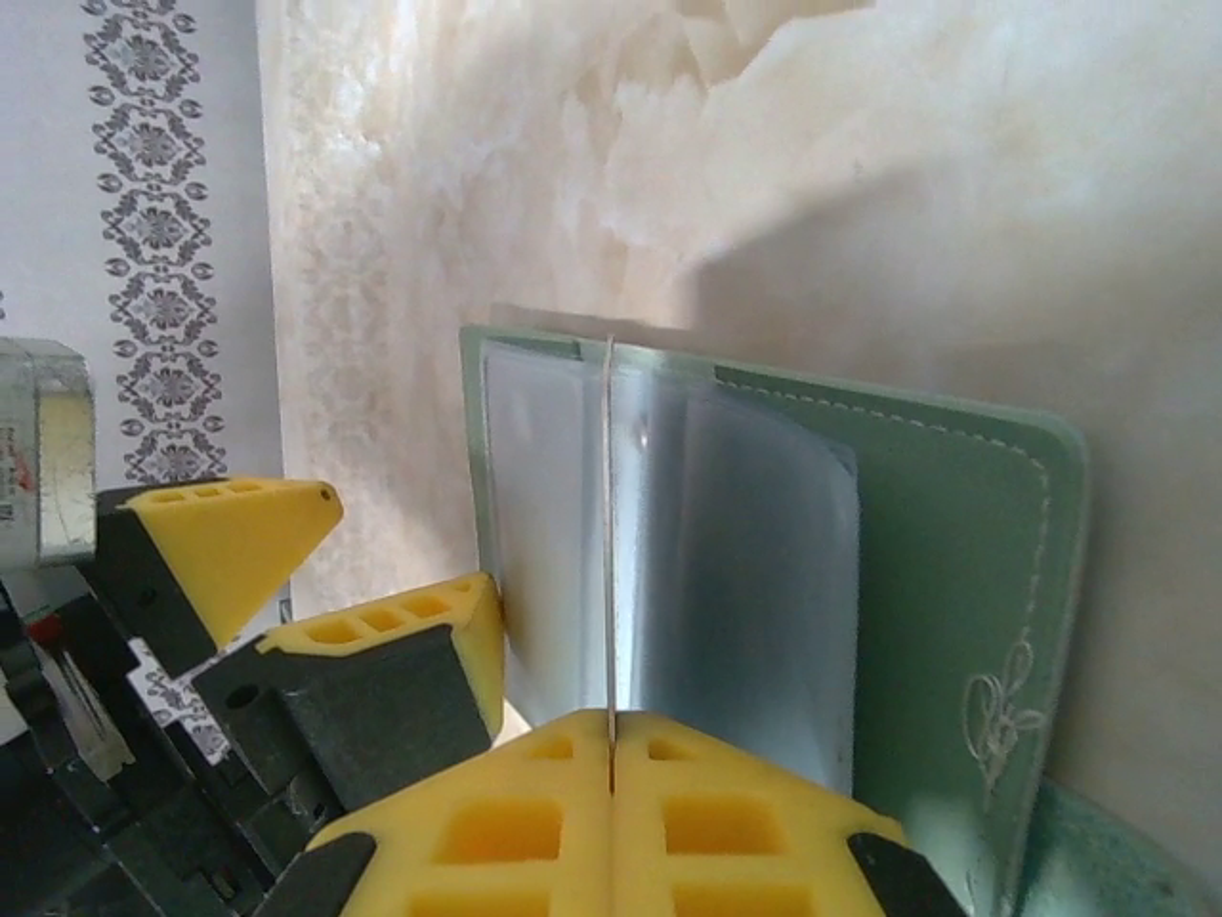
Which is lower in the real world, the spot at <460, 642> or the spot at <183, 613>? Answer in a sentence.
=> Of the spot at <460, 642> and the spot at <183, 613>, the spot at <460, 642> is lower.
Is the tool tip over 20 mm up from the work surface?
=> yes
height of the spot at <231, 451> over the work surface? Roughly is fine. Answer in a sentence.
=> Relative to the work surface, the height of the spot at <231, 451> is 30 mm.
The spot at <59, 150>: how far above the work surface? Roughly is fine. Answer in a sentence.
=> Measured up from the work surface, the spot at <59, 150> is at 124 mm.
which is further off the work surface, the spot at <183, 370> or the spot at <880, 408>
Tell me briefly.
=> The one that's higher is the spot at <183, 370>.
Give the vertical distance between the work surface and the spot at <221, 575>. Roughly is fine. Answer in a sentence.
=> Measured up from the work surface, the spot at <221, 575> is at 67 mm.
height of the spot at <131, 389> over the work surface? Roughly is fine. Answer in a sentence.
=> Measured up from the work surface, the spot at <131, 389> is at 95 mm.
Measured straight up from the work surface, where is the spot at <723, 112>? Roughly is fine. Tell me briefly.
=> The spot at <723, 112> is 0 mm above the work surface.
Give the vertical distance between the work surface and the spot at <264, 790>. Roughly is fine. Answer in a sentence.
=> Relative to the work surface, the height of the spot at <264, 790> is 70 mm.
